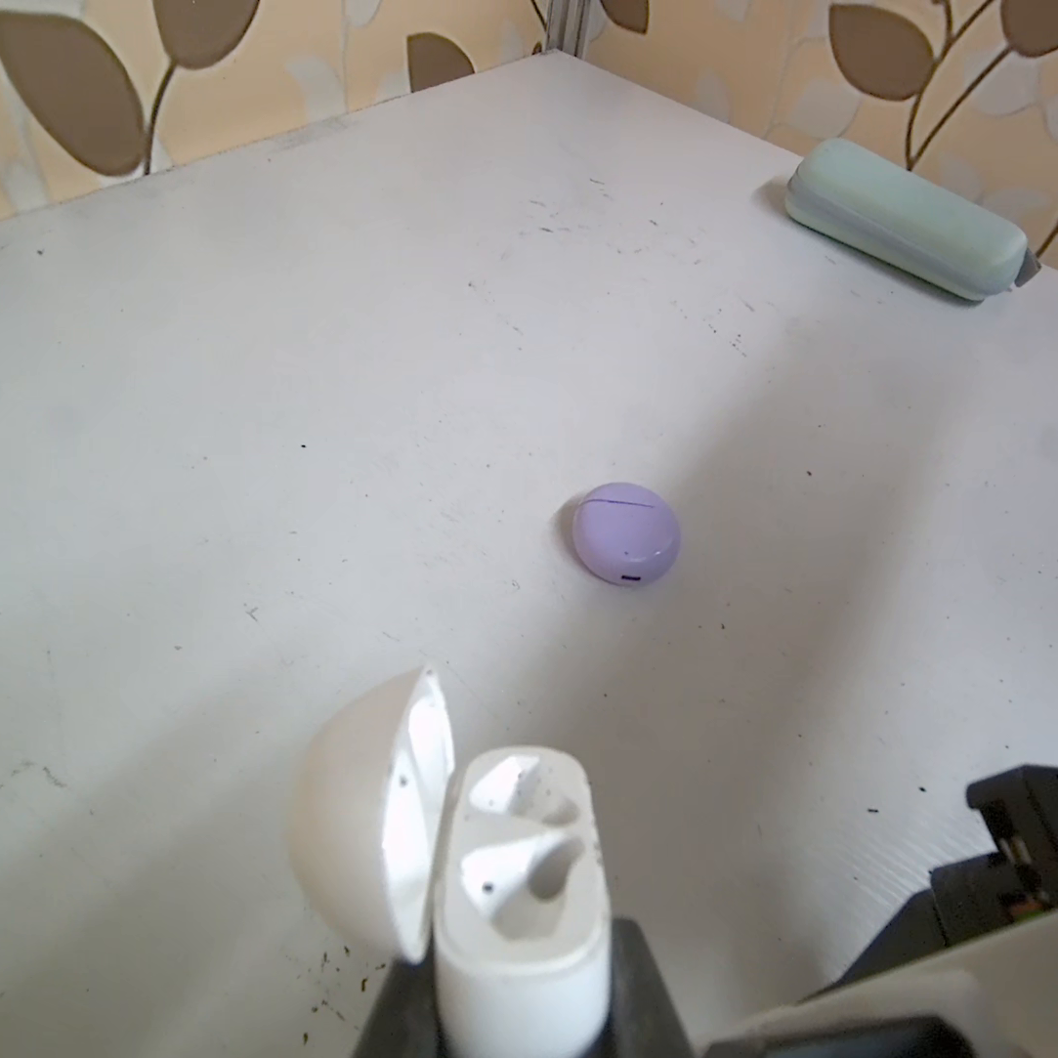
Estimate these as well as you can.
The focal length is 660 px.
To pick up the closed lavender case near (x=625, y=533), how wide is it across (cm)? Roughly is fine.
5
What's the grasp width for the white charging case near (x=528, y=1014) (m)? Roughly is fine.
0.03
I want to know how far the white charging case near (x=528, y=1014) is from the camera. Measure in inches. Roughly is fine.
3
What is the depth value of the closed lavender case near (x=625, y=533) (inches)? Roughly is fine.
11
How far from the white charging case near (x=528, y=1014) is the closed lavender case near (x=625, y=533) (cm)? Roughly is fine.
23
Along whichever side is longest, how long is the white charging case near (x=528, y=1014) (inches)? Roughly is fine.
2
